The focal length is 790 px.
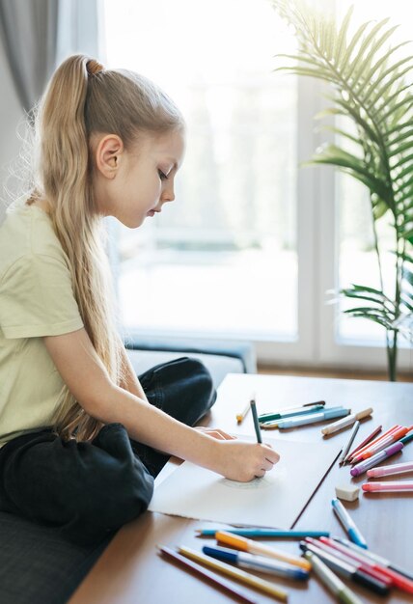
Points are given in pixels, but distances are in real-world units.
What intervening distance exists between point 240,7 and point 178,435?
228 centimetres

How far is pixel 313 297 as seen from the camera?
3129 mm

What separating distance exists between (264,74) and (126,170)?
6.28 ft

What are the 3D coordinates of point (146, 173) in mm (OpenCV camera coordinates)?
(-109, -233, 1431)

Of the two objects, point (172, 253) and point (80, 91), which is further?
point (172, 253)

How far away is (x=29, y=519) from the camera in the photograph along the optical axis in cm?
121

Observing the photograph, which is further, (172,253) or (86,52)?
(172,253)

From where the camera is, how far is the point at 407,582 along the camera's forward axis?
34.0 inches

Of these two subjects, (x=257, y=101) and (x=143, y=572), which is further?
(x=257, y=101)

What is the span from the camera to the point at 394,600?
844 mm

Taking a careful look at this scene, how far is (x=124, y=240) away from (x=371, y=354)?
1.18m

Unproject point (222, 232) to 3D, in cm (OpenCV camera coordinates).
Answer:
(7, -31, 352)

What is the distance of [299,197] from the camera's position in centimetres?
307

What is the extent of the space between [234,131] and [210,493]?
7.88 feet

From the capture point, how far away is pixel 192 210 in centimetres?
348

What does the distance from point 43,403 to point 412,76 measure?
6.73ft

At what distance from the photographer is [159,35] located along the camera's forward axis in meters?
3.16

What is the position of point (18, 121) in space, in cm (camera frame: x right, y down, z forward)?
(-66, -64, 278)

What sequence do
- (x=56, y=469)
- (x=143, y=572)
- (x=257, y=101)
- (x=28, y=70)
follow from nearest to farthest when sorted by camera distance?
(x=143, y=572) < (x=56, y=469) < (x=28, y=70) < (x=257, y=101)

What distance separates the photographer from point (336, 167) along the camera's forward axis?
9.39 ft

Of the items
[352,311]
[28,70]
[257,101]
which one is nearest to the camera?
[352,311]

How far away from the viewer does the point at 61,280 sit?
1319 mm

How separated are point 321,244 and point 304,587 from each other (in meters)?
2.28
